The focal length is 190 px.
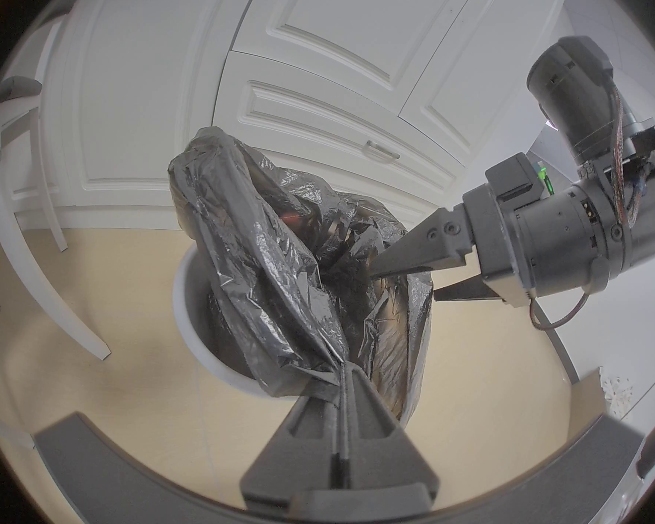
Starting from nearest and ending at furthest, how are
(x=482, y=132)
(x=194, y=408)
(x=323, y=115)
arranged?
(x=194, y=408)
(x=323, y=115)
(x=482, y=132)

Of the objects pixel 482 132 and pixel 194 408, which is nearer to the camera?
pixel 194 408

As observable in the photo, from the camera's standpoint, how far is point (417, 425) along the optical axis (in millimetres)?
324

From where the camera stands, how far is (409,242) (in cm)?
10.1

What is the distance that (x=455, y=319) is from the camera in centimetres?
65.3

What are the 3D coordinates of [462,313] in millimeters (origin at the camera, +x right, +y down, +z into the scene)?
(587, 223, 702)

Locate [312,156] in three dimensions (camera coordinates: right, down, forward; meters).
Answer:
(-0.037, -0.251, 0.420)

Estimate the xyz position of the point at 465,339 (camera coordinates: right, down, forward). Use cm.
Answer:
(52.2, 29.7, 59.0)

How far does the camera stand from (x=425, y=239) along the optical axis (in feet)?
0.306

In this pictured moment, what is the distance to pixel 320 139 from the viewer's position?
15.46 inches

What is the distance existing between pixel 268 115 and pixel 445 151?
20.40 inches

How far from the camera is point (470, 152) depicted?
0.520 m

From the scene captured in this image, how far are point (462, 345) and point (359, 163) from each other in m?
0.700

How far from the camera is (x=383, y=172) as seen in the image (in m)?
0.501

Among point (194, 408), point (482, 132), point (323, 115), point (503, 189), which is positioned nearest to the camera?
point (503, 189)

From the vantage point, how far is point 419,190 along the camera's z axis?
588 mm

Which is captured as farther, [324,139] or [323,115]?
[324,139]

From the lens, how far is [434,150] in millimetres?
475

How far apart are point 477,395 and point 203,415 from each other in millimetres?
733

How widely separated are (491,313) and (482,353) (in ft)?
1.287

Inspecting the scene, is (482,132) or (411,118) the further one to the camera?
(482,132)

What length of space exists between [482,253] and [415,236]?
0.119ft

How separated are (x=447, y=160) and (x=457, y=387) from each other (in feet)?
2.361
